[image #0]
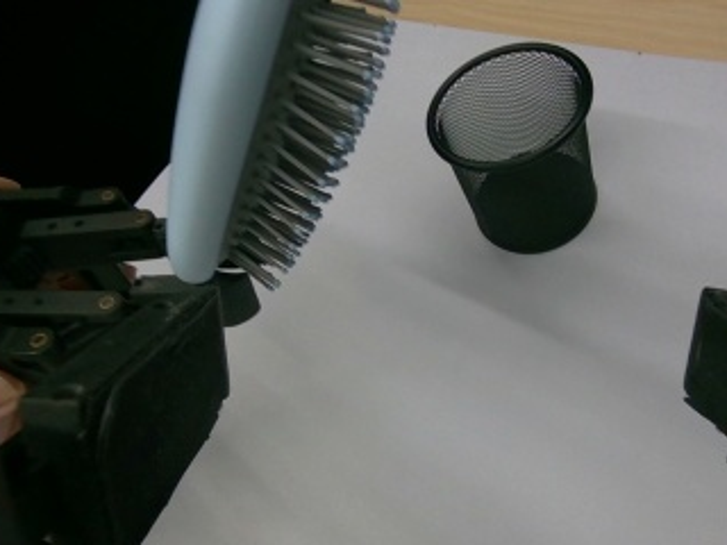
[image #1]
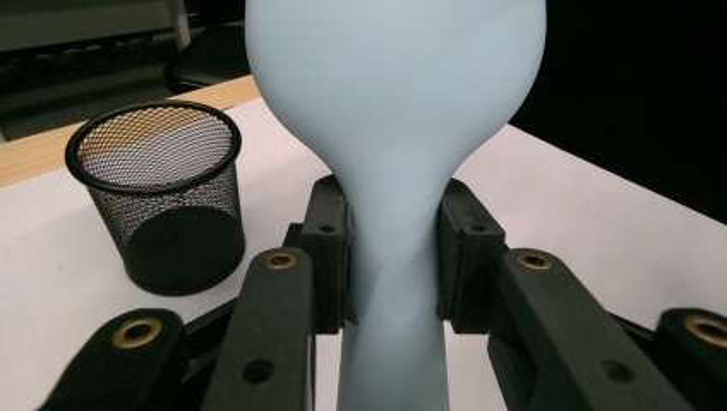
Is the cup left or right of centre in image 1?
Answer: Left.
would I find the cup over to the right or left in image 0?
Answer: Right.
